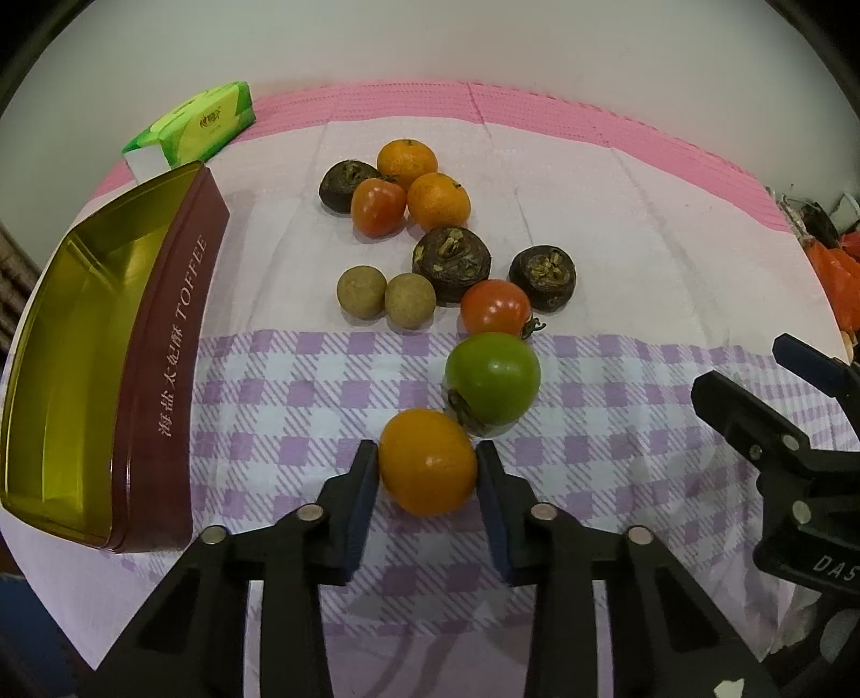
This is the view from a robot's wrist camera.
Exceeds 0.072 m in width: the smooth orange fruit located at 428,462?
no
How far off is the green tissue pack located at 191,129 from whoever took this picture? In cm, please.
~19 cm
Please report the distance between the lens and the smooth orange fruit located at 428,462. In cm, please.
~10 cm
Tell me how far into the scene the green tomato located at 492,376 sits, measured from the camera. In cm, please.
~12 cm
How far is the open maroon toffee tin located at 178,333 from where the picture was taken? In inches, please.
~5 in
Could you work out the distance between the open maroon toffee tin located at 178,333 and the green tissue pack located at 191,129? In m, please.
~0.24 m
